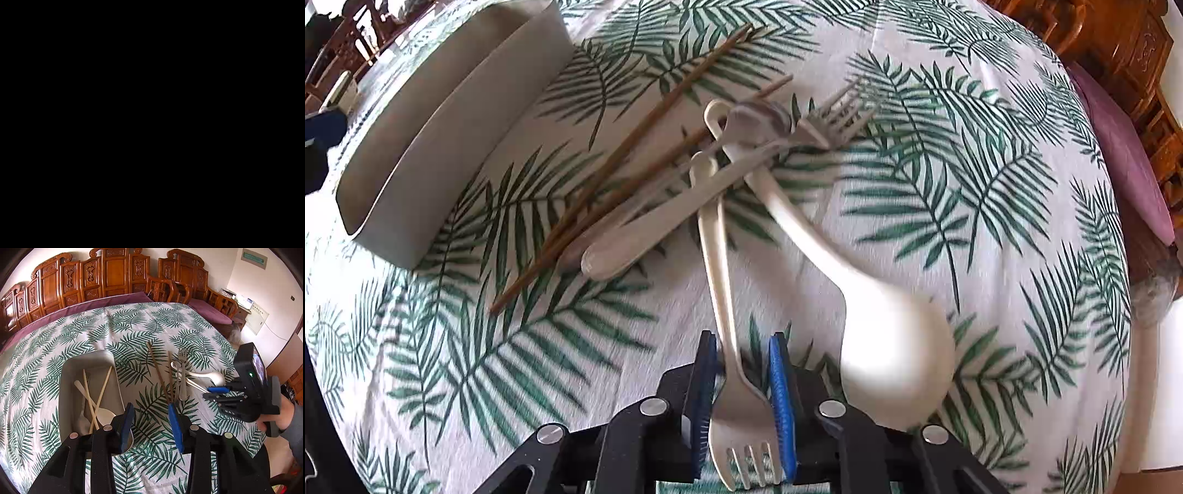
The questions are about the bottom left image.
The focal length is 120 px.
The z-distance from the camera to the grey tray located at (89, 361) is 24.4 centimeters.
Measured from the camera, pixel (121, 361) is 29.1 centimeters away.
Looking through the camera, pixel (123, 365) is about 28.6 centimeters away.
The camera is separated from the cream spoon located at (103, 413) by 20.0 centimeters.
From the lens, the round table located at (132, 320) is about 41.7 centimeters away.
The camera is separated from the purple cushion located at (208, 308) by 94.3 centimeters.
A straight line from the grey tray located at (89, 361) to pixel (163, 437) would be 23.0 centimeters long.
Looking through the camera, pixel (163, 437) is about 20.0 centimeters away.
